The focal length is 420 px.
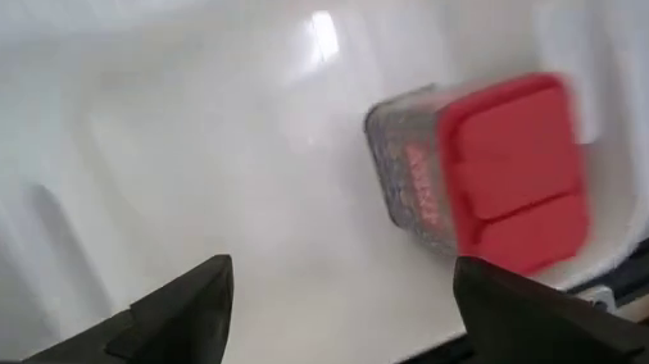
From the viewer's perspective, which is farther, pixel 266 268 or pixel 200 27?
pixel 266 268

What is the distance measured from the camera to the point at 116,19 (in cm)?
18.0

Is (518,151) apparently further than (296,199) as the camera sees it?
No

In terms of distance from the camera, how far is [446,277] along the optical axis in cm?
22.9

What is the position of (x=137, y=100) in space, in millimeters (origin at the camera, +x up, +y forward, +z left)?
(37, 187, 84)

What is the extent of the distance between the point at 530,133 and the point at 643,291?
18.0 cm

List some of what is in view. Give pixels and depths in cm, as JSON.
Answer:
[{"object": "red-lidded spice box", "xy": [486, 176], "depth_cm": 13.3}]

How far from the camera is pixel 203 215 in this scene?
0.656ft

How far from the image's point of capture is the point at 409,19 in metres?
0.21

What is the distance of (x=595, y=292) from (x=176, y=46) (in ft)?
0.82

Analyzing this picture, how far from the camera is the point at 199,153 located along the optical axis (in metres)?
0.20

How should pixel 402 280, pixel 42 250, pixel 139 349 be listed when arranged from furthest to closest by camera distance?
pixel 402 280
pixel 42 250
pixel 139 349

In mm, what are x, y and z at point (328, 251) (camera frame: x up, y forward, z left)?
(-36, 215, -2)

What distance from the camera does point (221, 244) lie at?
0.668ft

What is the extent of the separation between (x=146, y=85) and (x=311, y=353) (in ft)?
0.52

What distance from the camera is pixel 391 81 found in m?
0.21

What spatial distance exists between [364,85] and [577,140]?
3.85 inches

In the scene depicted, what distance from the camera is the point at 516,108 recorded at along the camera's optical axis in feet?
0.43
